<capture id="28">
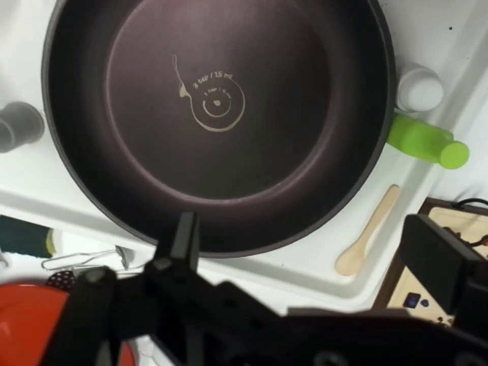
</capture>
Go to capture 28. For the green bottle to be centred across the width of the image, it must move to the left.
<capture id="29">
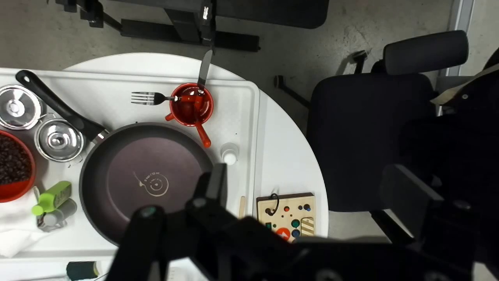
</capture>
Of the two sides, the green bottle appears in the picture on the left.
